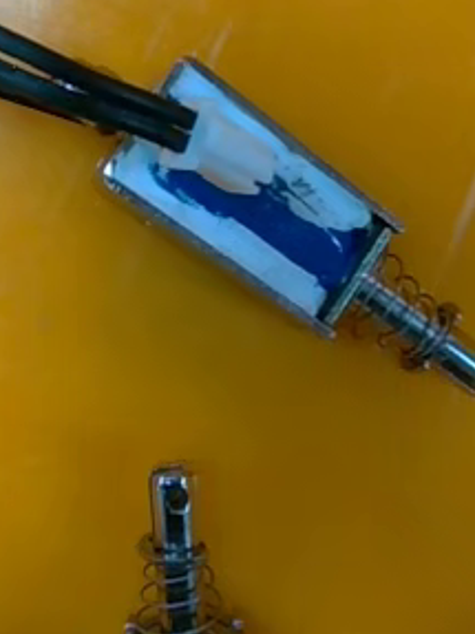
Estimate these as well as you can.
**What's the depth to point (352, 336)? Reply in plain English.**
It's about 10.9 centimetres away.

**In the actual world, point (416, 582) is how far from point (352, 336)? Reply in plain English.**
3.6 centimetres or so.

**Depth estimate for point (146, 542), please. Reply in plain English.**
About 10.9 centimetres from the camera.

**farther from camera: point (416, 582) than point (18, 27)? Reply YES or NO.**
YES

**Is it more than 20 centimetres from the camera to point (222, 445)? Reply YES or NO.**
NO

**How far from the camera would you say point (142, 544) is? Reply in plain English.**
The camera is 11.0 centimetres from point (142, 544).

